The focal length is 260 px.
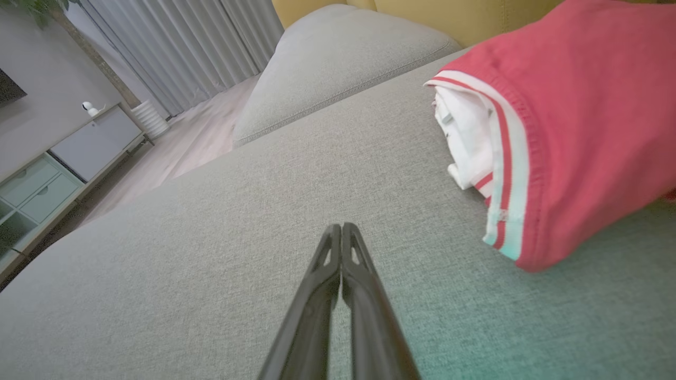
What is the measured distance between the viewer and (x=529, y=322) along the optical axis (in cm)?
10.8

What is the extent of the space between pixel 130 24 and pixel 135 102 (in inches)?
36.26

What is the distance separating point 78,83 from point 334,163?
346.9 centimetres

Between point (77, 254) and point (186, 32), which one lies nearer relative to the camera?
point (77, 254)

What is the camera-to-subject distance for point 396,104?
0.907ft

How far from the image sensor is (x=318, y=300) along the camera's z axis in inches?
2.80

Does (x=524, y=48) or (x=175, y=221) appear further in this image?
(x=175, y=221)

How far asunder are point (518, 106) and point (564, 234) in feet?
0.225

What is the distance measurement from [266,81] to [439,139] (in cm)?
73.6

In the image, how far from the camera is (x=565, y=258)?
11.8 centimetres

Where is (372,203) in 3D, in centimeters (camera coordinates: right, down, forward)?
(2.4, -0.6, 18.3)

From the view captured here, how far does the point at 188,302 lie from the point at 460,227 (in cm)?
19.1

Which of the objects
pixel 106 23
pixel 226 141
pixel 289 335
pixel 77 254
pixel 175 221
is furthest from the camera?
pixel 106 23

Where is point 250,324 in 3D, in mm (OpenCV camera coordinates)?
(-53, 68, 157)

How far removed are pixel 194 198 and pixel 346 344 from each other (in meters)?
0.256

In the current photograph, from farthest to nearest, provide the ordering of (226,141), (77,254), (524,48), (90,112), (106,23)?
1. (106,23)
2. (90,112)
3. (226,141)
4. (77,254)
5. (524,48)

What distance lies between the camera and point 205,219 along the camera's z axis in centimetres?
25.4

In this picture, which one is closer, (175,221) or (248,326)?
(248,326)

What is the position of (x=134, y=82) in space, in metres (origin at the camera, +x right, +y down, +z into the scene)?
(-2.409, -1.522, 2.988)

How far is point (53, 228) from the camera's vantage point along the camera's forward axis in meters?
1.780

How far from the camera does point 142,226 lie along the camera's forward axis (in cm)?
30.9

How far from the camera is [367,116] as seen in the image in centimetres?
28.1

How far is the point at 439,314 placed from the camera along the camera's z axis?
0.123 m
